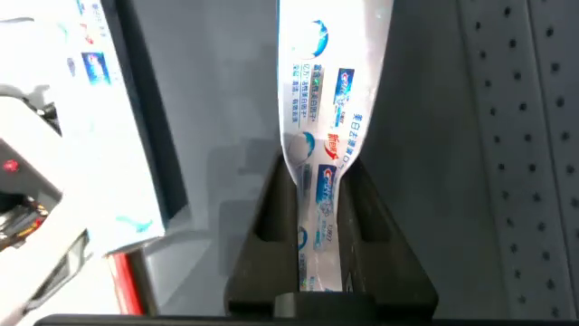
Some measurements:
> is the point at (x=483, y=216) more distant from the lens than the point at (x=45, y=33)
yes
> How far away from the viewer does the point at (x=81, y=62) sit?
13.6 cm
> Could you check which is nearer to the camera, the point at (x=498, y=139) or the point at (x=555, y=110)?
the point at (x=555, y=110)
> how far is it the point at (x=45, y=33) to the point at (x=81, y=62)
1.7 cm
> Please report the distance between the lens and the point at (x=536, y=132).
22.1 cm
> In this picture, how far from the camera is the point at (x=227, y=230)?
18.9 cm
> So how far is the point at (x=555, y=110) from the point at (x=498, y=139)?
4.3 cm
